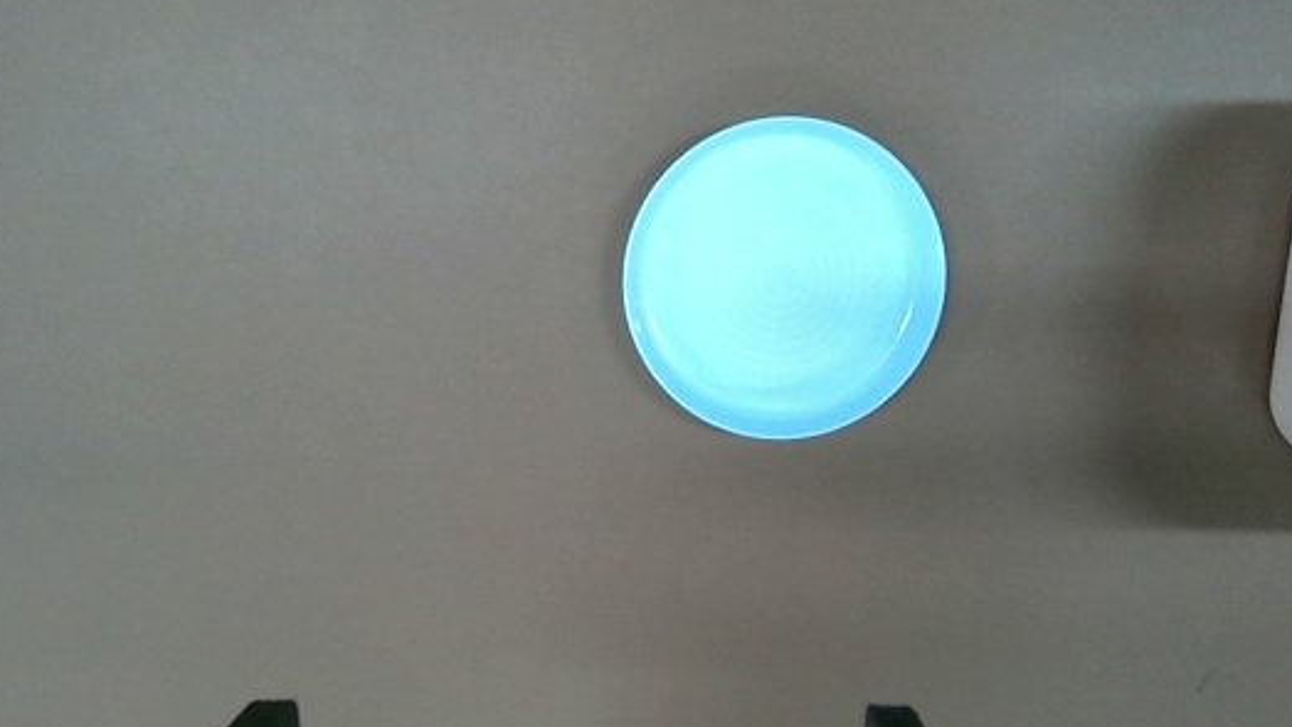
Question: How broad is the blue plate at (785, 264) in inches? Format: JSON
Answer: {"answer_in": 7.3}

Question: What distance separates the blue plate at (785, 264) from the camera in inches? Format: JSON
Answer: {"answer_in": 22.2}

